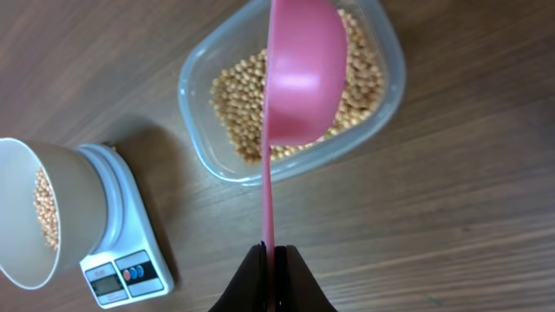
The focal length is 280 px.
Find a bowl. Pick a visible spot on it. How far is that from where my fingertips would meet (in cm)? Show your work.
Where the fingertips would meet: at (274, 258), depth ≈ 9.5 cm
Bowl: at (33, 263), depth ≈ 33.8 cm
Forward = object depth - fingertip depth = 33.8 - 9.5 = 24.3 cm
Right of the fingertips ≈ -29.3 cm
Down from the fingertips ≈ 9.7 cm
Total distance = sqrt(forward^2 + right^2 + down^2) = sqrt(24.3^2 + (-29.3)^2 + 9.7^2) = 39.3 cm
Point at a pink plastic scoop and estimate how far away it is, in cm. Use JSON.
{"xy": [307, 42], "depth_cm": 10.2}
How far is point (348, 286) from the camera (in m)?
0.255
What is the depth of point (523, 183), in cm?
19.5
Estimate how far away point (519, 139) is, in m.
0.194
